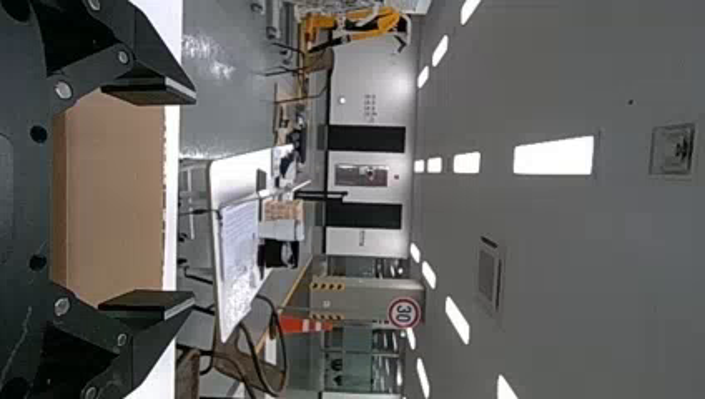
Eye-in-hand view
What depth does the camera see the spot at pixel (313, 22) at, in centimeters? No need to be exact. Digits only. 588
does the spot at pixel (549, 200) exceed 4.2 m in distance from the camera No.
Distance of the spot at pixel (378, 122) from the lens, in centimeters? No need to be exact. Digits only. 886
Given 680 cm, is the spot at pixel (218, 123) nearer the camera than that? Yes.
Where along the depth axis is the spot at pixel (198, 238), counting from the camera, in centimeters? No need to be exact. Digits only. 250
